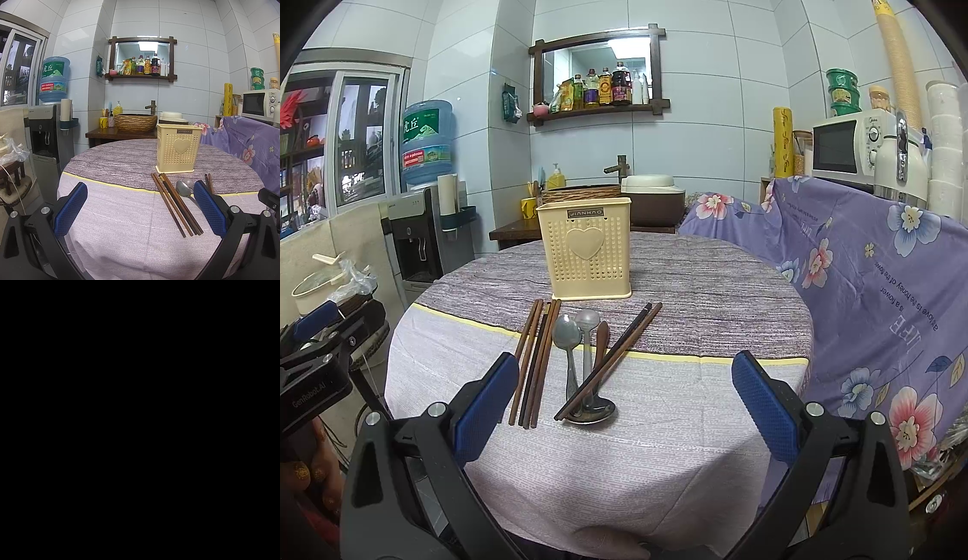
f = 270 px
**How do the chopsticks at (533, 362) and the lilac-striped tabletop at (710, 301) compare, which is closer to the camera? Tell me briefly.**
The chopsticks sits closer.

**Depth of the cream holder at (586, 255) from the viewer? Tell me briefly.**
Close to 15.7 inches.

**What is the depth value of the spot at (741, 372)? Tell me briefly.**
Depth: 3.9 inches.

**Can you tell if the spot at (833, 358) is more than 50 inches away from the camera? Yes or no?**
no

